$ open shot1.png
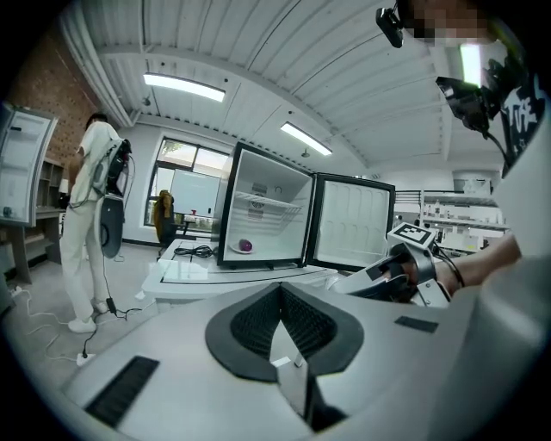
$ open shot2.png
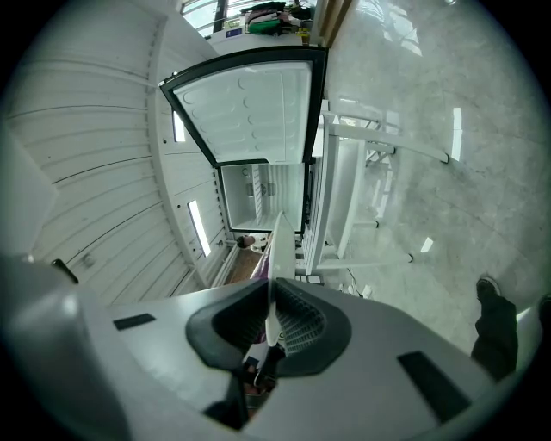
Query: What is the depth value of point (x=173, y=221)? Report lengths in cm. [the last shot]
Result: I'd estimate 191 centimeters.
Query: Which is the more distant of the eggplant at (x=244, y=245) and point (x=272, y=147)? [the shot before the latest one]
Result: Point (x=272, y=147) is further away.
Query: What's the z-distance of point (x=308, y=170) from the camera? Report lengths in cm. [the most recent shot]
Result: It's 59 centimeters away.
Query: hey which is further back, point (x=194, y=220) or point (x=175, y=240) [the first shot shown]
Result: Point (x=194, y=220) is the farther one.
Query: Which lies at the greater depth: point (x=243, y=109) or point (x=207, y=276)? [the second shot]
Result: Point (x=207, y=276), by depth.
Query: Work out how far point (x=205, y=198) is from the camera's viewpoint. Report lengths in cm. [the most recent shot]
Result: 299 centimeters.
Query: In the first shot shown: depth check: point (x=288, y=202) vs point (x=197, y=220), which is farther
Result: Point (x=197, y=220) is the farther one.
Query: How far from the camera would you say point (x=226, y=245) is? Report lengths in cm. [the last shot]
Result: 412 centimeters.
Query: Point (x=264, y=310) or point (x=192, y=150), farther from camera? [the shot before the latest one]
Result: Point (x=192, y=150) is the farther one.
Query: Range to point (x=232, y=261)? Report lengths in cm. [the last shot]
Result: 373 centimeters or so.
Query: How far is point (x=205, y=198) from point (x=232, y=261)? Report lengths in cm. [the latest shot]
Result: About 202 centimeters.
